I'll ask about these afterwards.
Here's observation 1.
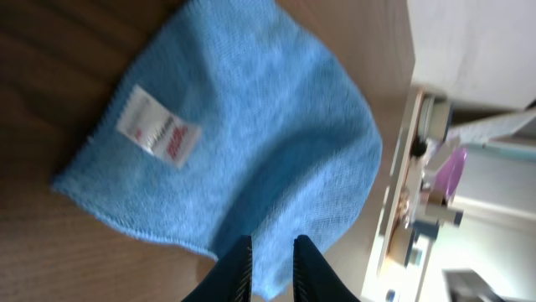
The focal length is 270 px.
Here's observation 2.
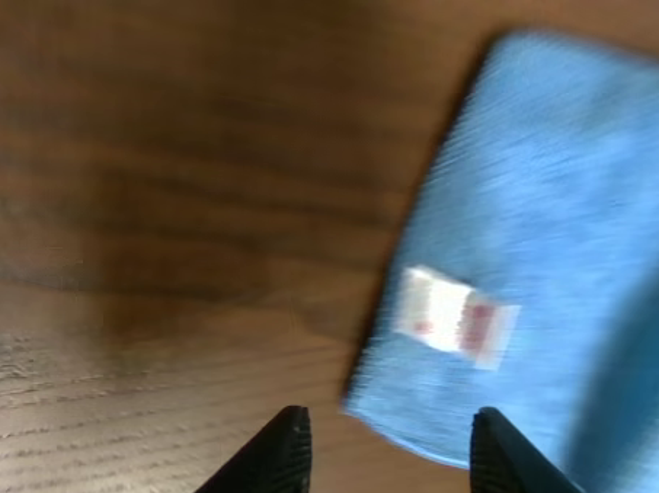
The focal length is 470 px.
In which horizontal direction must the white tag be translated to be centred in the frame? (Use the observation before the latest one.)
Right

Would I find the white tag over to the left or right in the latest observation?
Right

